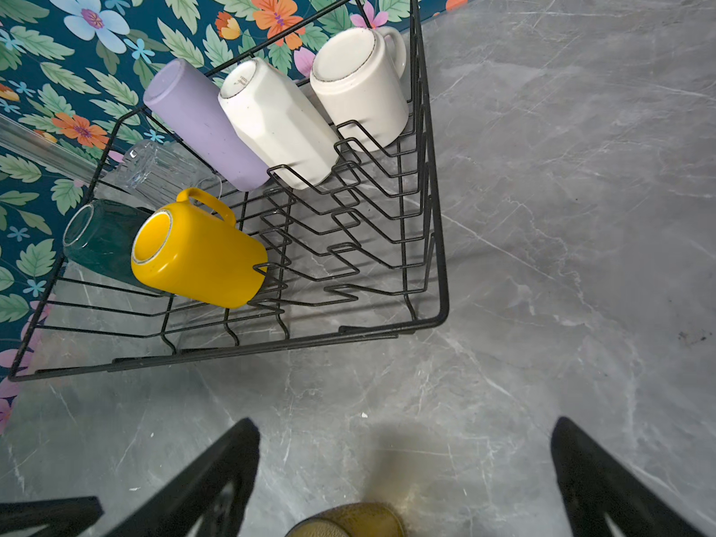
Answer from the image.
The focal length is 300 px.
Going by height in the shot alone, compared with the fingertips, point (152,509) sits lower.
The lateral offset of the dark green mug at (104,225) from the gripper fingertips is 30.0cm to the left.
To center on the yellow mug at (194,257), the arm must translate left.
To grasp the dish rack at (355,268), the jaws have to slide left.
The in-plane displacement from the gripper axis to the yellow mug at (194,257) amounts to 18.5cm to the left and 3.0cm down.
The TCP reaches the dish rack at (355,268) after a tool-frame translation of 4.4cm to the left, 6.0cm down and 22.1cm forward.
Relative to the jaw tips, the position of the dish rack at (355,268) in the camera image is higher.
